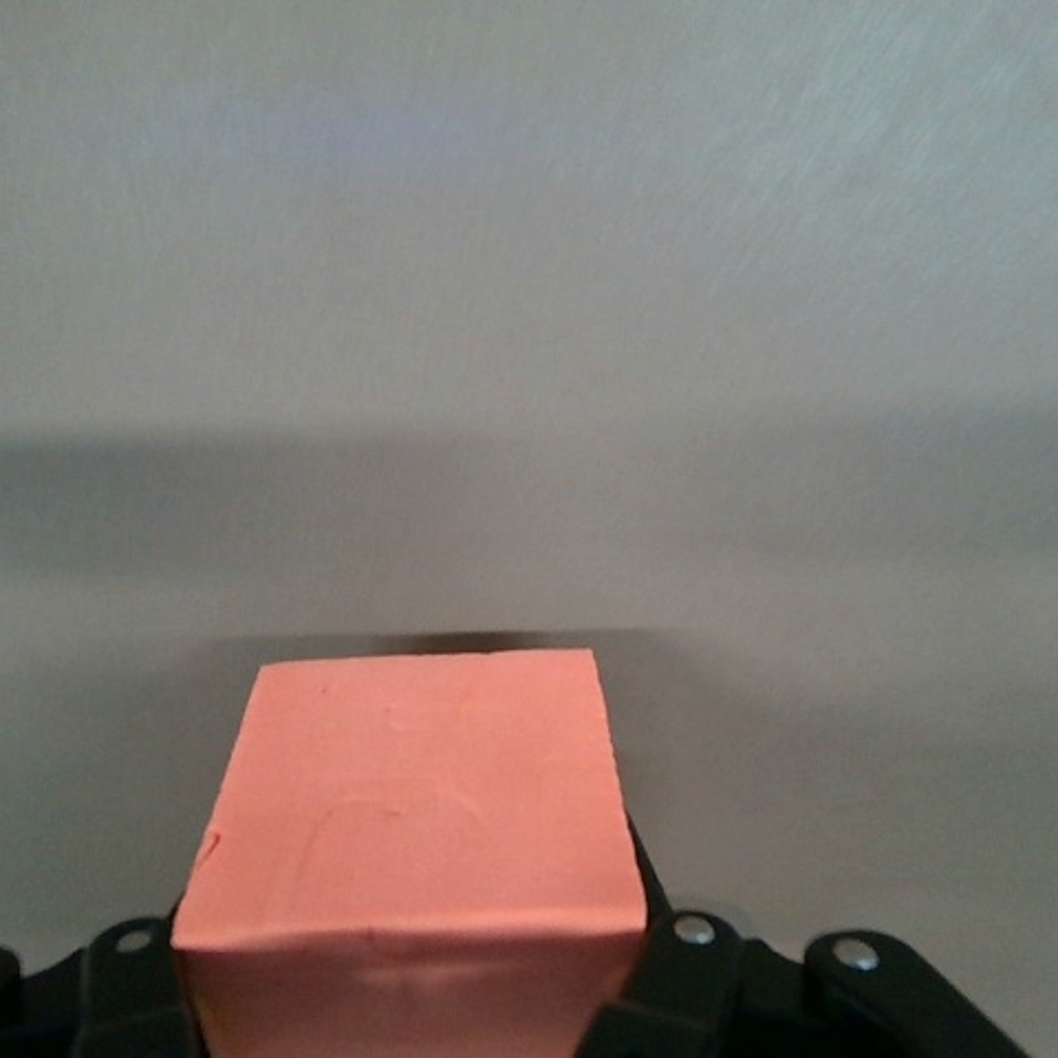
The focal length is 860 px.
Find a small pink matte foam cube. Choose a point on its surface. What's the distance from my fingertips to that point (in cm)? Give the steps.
Where the fingertips would meet: at (436, 843), depth: about 16.4 cm
Small pink matte foam cube: at (415, 887), depth: about 11.4 cm
Ahead = object depth - fingertip depth = 11.4 - 16.4 = -5.0 cm
Right of the fingertips: about 0.0 cm
Down from the fingertips: about -1.2 cm
Straight-line distance = sqrt(ahead^2 + right^2 + down^2) = sqrt((-5.0)^2 + 0.0^2 + (-1.2)^2) = 5.1 cm
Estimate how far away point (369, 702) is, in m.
0.147
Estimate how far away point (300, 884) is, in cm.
11.5
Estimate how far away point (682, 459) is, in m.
0.173
